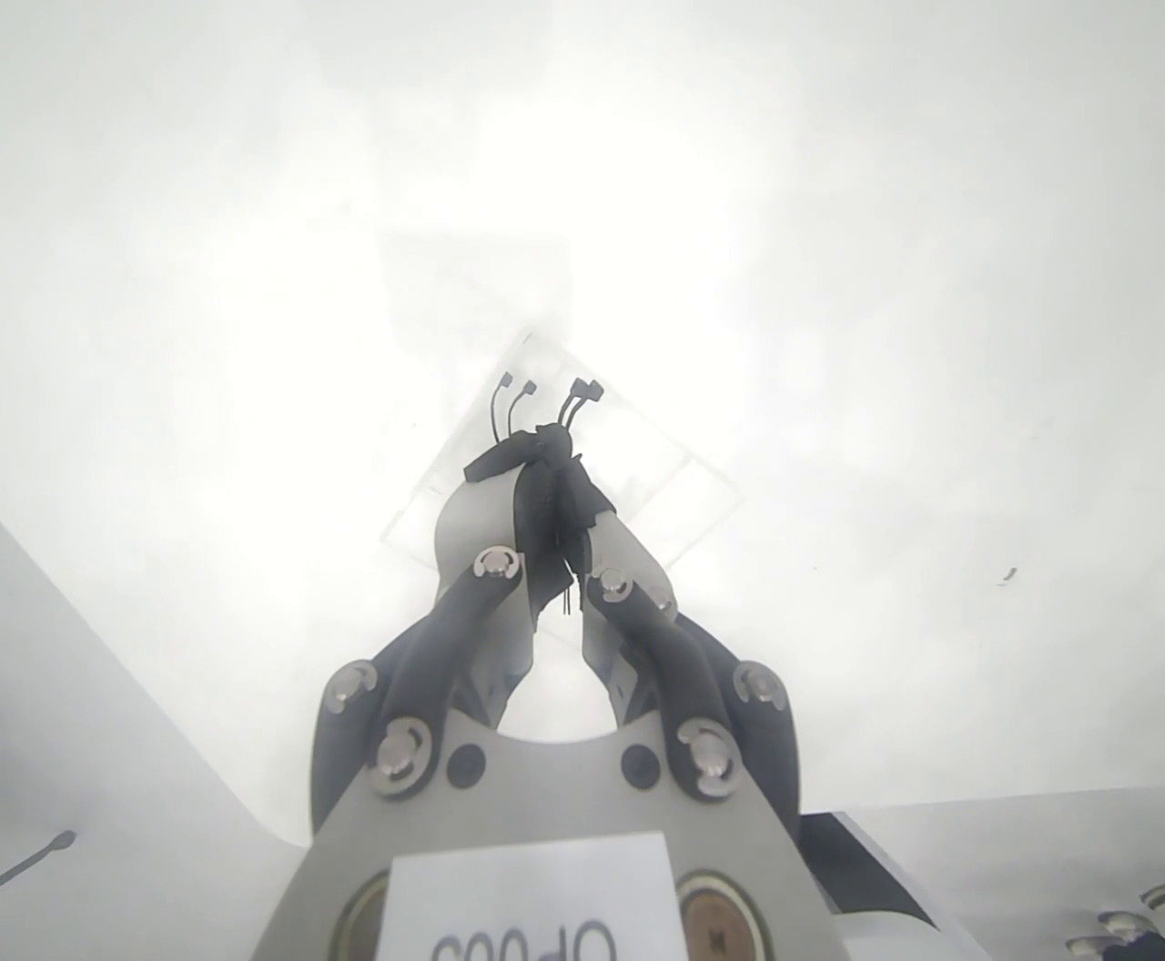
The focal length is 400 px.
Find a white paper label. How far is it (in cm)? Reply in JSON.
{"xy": [592, 899], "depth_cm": 4.8}
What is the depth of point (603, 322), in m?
0.159
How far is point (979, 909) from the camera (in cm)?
170.9
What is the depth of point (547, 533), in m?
0.115
